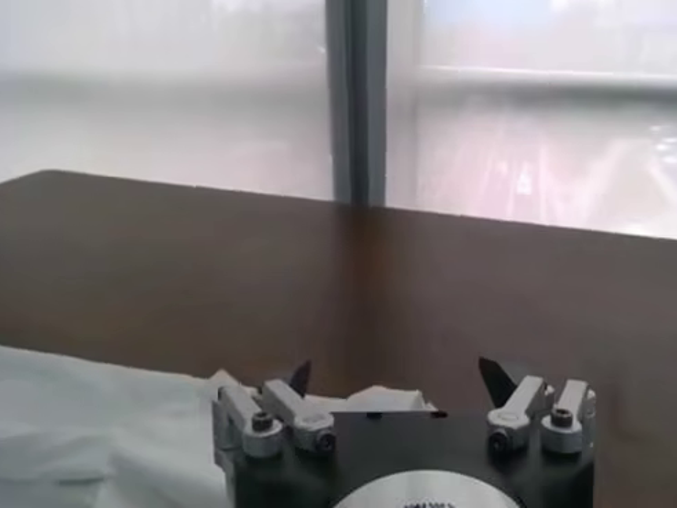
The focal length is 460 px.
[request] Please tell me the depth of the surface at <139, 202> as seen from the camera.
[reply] approximately 755 millimetres
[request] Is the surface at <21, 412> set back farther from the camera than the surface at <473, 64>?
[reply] no
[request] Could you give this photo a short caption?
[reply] A robot gripper hovers over a brown table with crumpled white material on it, near bright windows.
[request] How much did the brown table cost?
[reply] Can't tell from the photo
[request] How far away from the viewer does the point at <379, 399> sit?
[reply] approximately 310 millimetres
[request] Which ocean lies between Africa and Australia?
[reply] The Indian Ocean
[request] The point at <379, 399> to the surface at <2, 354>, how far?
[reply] approximately 317 millimetres
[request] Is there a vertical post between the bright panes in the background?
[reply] Yes, a dark grey post stands between them.
